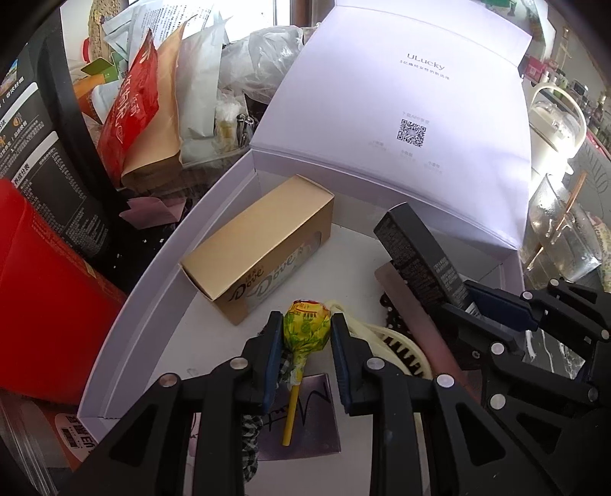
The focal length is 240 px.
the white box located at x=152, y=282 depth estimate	11cm.
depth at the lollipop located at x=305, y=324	10cm.
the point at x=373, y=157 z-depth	14cm.
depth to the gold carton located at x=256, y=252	13cm.
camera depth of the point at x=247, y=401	6cm.
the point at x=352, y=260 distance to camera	18cm.
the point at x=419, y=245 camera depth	12cm.
